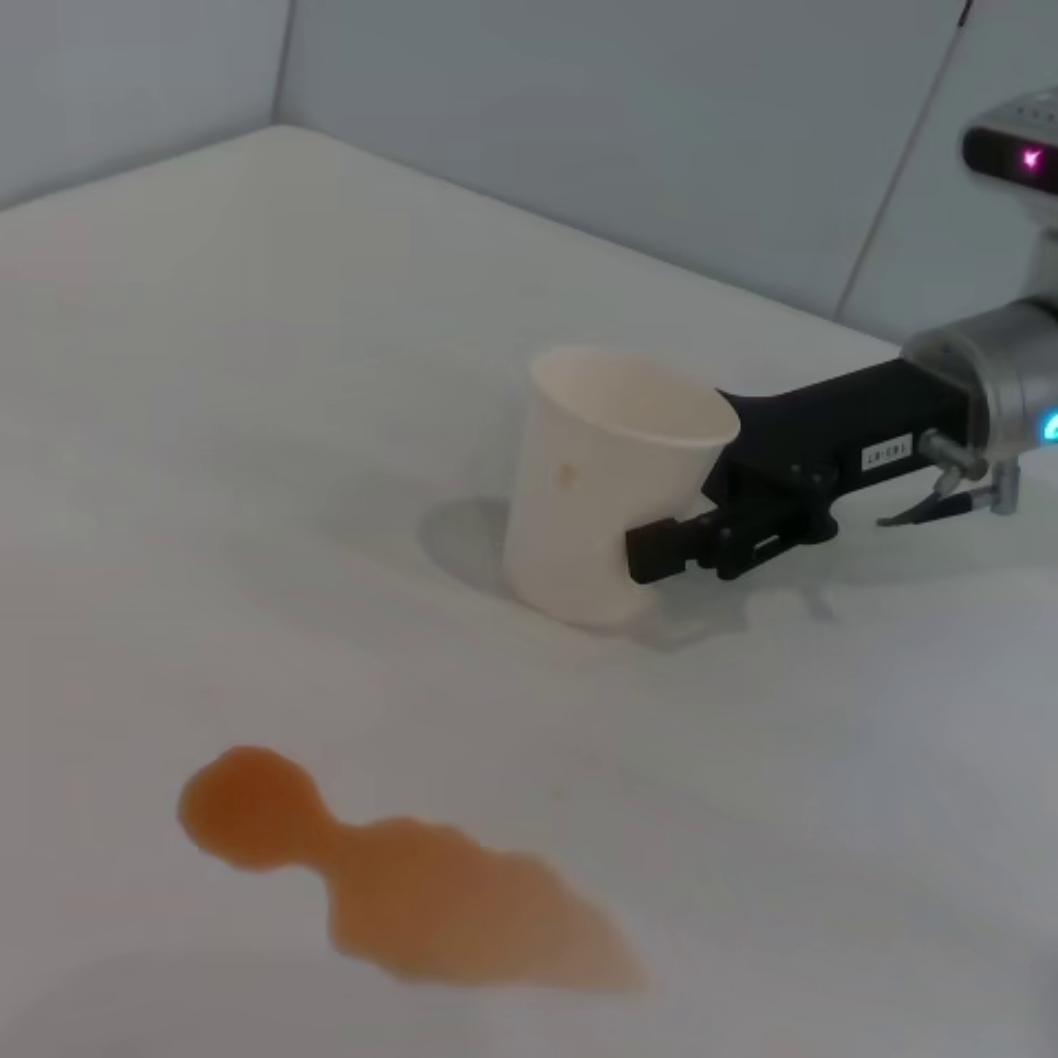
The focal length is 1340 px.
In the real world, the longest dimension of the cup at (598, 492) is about 3.9 inches.
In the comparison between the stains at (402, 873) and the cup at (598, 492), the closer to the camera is the stains.
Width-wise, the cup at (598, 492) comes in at 2.5 inches.
